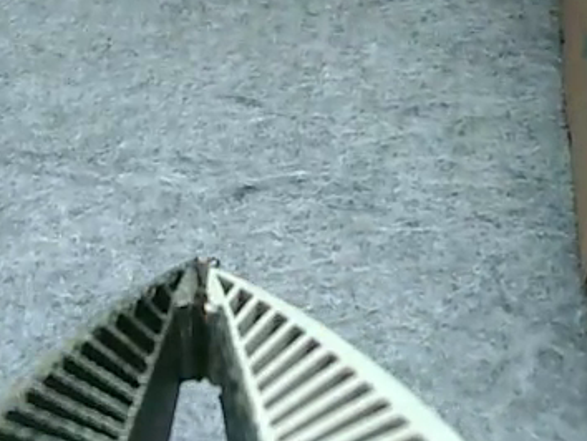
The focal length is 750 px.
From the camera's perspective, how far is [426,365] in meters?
0.193

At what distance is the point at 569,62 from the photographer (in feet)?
0.747

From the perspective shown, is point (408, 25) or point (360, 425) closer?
point (360, 425)

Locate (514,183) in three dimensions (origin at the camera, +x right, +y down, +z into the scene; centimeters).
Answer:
(6.3, -1.1, 21.8)

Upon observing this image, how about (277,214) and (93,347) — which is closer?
(93,347)

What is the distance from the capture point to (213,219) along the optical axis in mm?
220

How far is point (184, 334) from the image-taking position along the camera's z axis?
12.1 cm

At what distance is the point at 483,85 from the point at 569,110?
0.027 metres

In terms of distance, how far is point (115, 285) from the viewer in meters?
0.211

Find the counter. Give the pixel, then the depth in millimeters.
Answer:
(50, 15), 273 millimeters

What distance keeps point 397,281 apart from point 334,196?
0.105 feet

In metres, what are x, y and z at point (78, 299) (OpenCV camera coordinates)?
(-0.061, 0.022, 0.210)

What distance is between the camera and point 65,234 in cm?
22.2

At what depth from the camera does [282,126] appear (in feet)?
0.773

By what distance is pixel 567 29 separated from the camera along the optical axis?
23.5 centimetres

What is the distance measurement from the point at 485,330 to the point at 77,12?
7.23 inches

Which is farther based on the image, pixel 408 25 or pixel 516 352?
pixel 408 25
